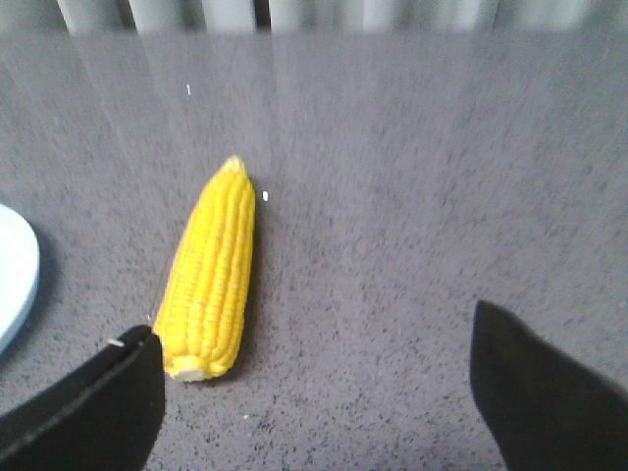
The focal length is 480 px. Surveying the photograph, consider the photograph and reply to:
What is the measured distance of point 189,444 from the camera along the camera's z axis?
0.266m

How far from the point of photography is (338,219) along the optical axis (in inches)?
14.77

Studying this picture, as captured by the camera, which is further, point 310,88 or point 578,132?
point 310,88

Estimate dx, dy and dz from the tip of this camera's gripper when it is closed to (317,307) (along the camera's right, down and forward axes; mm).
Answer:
(1, 24, 205)

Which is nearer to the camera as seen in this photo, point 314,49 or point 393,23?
point 314,49

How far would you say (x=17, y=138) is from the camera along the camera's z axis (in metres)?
0.455

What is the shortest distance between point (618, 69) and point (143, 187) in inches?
19.27

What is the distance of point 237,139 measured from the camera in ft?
1.464

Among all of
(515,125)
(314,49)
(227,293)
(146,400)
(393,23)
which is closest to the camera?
(146,400)

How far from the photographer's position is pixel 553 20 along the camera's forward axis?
58.8 centimetres

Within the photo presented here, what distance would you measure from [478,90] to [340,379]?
0.337 metres

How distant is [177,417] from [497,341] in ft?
0.737

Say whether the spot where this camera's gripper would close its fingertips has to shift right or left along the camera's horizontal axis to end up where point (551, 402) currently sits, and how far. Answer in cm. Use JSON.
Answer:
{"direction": "right", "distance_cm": 3.8}

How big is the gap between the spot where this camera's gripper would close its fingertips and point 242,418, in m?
0.181

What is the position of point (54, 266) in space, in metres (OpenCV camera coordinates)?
(-0.185, 0.031, 0.352)

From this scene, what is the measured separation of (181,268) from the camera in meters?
0.293

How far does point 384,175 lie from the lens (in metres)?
0.407

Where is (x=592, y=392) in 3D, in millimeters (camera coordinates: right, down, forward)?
(45, 27, 78)

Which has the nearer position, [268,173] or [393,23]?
[268,173]

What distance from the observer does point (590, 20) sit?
1.915 ft

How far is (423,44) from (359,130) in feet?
0.589

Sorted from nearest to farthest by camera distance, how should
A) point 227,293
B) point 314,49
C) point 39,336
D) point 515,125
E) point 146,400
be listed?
1. point 146,400
2. point 227,293
3. point 39,336
4. point 515,125
5. point 314,49

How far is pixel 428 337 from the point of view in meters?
0.305

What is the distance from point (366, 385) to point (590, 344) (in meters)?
0.140

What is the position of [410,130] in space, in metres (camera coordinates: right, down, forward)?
(0.092, -0.086, 0.447)

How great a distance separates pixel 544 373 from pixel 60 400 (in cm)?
8.3

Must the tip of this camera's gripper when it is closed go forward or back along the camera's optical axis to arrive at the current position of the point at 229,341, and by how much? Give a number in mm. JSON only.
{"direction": "forward", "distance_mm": 152}
